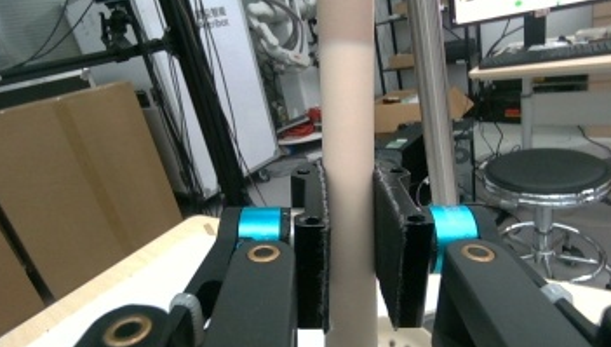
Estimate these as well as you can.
depth order the surface at (107,278) vs the surface at (234,149) - farther:
the surface at (234,149)
the surface at (556,27) camera range:
1.85 metres
d(the surface at (107,278), the surface at (556,27)):
2.18 metres
depth to the surface at (122,218):
1.95 metres
